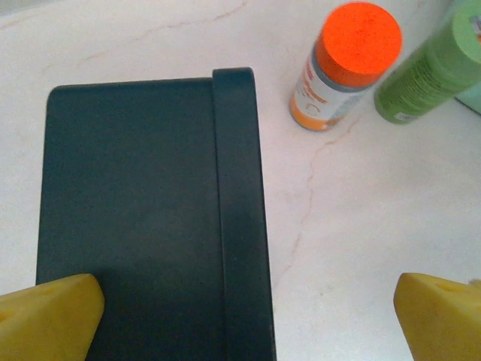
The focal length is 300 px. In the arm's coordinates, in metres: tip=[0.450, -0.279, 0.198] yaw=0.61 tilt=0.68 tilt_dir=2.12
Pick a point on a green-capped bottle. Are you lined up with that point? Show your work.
Green-capped bottle: at (443, 67)
Spot straight below the gripper: (246, 288)
Error right in the picture ≈ 0.142 m
Error up in the picture ≈ 0.131 m
Picture right, in the arm's axes = (cos(yaw), sin(yaw)) = (cos(0.61), sin(0.61)) = (0.820, 0.573)
Picture up, in the arm's axes = (-sin(yaw), cos(yaw)) = (-0.573, 0.820)
Move = error right × picture right + error up × picture up = 0.142 × (0.820, 0.573) + 0.131 × (-0.573, 0.820) = (0.041, 0.189) m
Target = tip + move = (0.450, -0.279) + (0.041, 0.189) = (0.491, -0.090) m
Distance to move = √(0.041² + 0.189²) = 0.193 m
Lined up (within 0.02 m)? 0.193 ≥ 0.02, so no
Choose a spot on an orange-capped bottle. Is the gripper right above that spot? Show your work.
Orange-capped bottle: at (359, 40)
Spot straight below the gripper: (246, 288)
Error right in the picture ≈ 0.074 m
Error up in the picture ≈ 0.136 m
Picture right, in the arm's axes = (cos(yaw), sin(yaw)) = (cos(0.61), sin(0.61)) = (0.820, 0.573)
Picture up, in the arm's axes = (-sin(yaw), cos(yaw)) = (-0.573, 0.820)
Move = error right × picture right + error up × picture up = 0.074 × (0.820, 0.573) + 0.136 × (-0.573, 0.820) = (-0.017, 0.154) m
Target = tip + move = (0.450, -0.279) + (-0.017, 0.154) = (0.433, -0.125) m
Distance to move = √((-0.017)² + 0.154²) = 0.155 m
Lined up (within 0.02 m)? 0.155 ≥ 0.02, so no
